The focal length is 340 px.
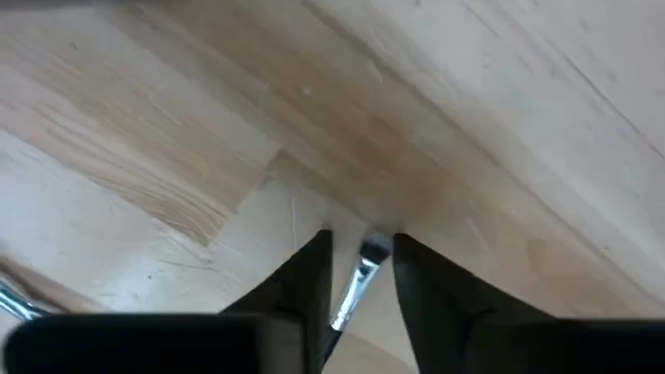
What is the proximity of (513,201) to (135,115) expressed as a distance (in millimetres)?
113

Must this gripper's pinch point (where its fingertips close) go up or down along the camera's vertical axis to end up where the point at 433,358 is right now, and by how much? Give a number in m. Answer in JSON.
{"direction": "down", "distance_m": 0.019}

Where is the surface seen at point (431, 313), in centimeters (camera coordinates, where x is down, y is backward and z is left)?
(2.8, -7.4, -2.2)

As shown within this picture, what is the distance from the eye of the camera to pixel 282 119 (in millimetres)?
91

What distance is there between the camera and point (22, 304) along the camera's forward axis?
11.5cm

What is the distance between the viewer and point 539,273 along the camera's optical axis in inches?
4.60

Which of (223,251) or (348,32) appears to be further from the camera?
(223,251)

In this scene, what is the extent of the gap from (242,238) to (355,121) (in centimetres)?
5.1

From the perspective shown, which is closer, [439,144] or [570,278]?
[439,144]

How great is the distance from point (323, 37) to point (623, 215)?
0.110m

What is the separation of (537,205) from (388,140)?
0.053m

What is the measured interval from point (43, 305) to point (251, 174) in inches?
3.59

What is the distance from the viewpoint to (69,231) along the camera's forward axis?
104mm

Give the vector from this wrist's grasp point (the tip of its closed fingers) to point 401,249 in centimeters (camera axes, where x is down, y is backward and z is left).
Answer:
(-0.1, 1.5, -0.9)

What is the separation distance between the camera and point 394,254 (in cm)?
10.2

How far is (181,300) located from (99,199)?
4.3 centimetres

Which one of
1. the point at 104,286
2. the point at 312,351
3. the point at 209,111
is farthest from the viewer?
the point at 104,286

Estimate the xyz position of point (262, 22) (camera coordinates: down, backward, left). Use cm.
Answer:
(-4.0, -8.1, 1.7)

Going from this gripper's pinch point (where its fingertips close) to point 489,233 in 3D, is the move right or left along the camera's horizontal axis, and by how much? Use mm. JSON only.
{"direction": "right", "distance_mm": 41}

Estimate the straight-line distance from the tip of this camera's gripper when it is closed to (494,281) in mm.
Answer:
49

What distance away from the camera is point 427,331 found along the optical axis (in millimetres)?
77

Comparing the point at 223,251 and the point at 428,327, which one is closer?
the point at 428,327

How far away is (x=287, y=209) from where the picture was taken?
0.103 m

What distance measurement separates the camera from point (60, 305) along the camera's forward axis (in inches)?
4.57

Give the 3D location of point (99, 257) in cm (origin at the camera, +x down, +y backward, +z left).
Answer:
(2.2, -10.8, 7.6)

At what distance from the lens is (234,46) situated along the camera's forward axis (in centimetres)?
8.3

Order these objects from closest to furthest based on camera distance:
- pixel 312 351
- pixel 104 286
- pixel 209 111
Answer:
pixel 312 351
pixel 209 111
pixel 104 286
